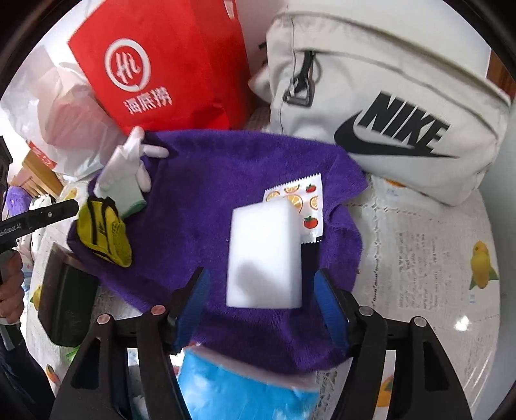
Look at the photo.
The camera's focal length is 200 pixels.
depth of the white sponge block 0.133 metres
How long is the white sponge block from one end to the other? 0.077 metres
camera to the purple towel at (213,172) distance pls 0.230 metres
